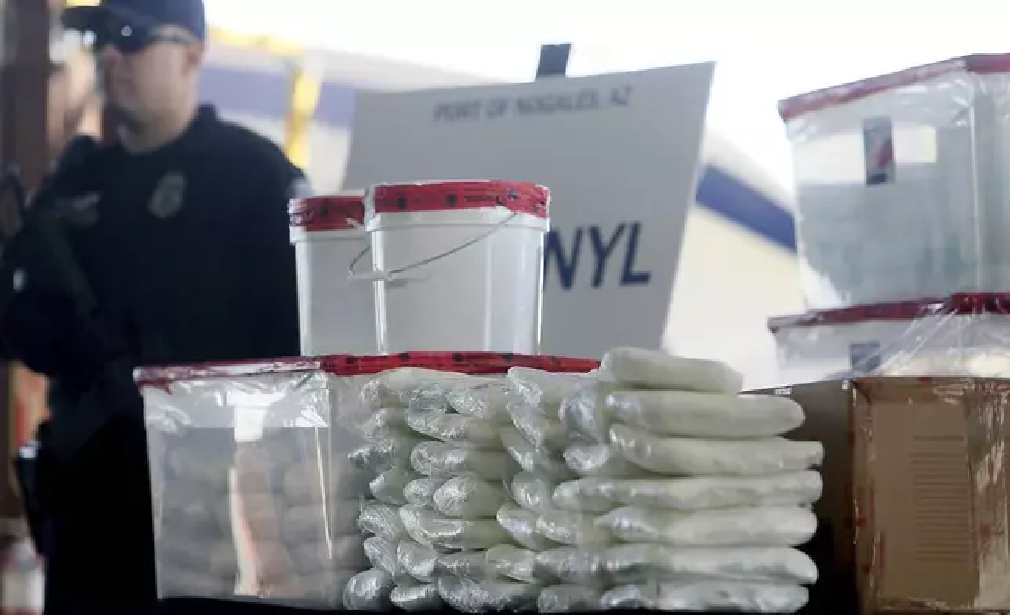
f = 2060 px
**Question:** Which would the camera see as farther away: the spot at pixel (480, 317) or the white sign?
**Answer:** the white sign

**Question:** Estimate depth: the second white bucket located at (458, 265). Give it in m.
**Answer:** 2.98 m

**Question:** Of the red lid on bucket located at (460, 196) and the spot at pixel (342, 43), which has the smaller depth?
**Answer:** the red lid on bucket located at (460, 196)

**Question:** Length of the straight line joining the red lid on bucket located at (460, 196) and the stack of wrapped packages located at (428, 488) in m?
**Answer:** 0.47 m

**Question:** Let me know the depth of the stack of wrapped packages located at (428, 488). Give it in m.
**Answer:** 2.73 m

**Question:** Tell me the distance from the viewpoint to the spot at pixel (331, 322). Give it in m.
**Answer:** 3.18 m

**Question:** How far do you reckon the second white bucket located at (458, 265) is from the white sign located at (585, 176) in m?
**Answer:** 0.86 m

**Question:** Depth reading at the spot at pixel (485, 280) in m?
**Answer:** 2.99 m

